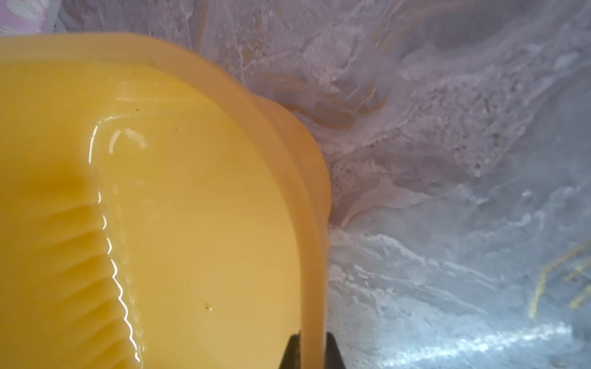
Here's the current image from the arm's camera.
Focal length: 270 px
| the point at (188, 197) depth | 6.0 inches |
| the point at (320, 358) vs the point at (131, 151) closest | the point at (320, 358) |
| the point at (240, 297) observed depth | 6.1 inches |
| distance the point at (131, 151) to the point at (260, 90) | 3.3 inches |
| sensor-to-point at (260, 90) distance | 5.0 inches |
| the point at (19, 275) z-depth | 5.4 inches |
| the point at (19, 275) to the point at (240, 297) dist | 4.2 inches |
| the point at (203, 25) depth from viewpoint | 5.3 inches |
